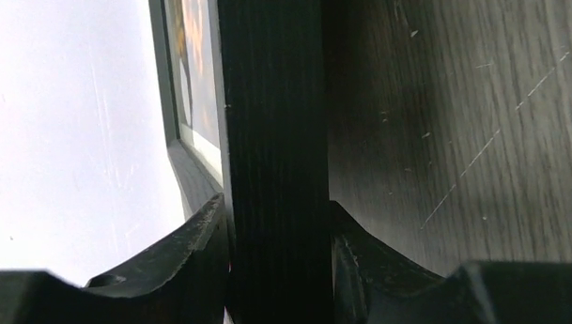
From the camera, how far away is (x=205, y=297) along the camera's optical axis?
3.68 inches

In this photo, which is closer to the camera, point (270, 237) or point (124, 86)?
point (270, 237)

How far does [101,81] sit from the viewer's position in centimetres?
61.3

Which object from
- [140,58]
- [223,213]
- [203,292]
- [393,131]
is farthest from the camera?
[140,58]

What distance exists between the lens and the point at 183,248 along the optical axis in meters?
0.09

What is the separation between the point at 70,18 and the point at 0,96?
151 millimetres

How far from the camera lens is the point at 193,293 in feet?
0.27

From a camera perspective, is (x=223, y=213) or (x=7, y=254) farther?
(x=7, y=254)

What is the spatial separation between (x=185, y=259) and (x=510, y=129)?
9.1cm

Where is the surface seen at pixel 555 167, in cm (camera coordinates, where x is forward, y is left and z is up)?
(10.0, -6.7, -0.1)

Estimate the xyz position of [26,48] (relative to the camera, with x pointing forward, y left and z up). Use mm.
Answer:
(575, 373, 164)

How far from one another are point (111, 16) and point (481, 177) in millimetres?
642

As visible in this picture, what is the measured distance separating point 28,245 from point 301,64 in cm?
61.1

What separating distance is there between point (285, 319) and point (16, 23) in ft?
2.13

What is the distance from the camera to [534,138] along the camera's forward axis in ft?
0.34

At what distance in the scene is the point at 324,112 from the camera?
0.10 metres

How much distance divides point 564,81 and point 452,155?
1.60 inches

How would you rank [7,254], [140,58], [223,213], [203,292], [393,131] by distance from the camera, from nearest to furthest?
[203,292]
[223,213]
[393,131]
[7,254]
[140,58]

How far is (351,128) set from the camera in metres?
0.18

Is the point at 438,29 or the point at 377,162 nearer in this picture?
the point at 438,29

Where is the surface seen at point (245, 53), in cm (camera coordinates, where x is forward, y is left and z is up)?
(9.7, 1.0, 2.6)

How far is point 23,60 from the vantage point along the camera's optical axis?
57.3 centimetres

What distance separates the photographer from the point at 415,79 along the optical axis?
0.14 metres
